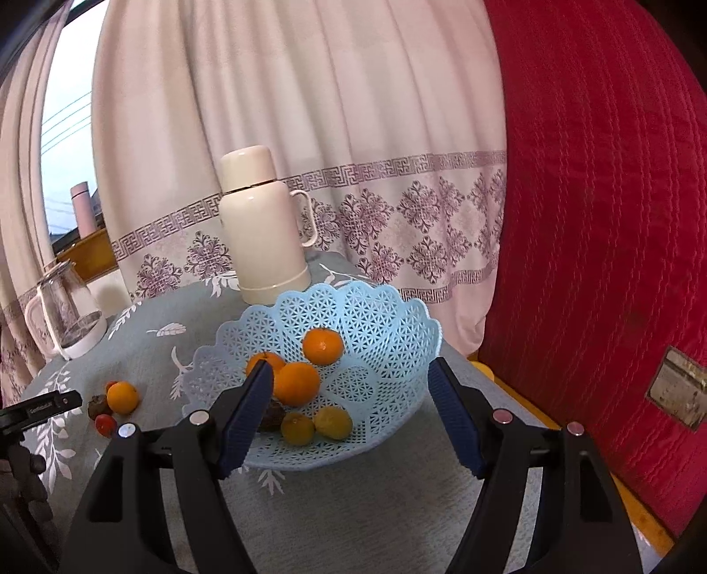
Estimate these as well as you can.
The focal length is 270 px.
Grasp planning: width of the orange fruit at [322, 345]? 40 mm
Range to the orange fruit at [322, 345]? 251 mm
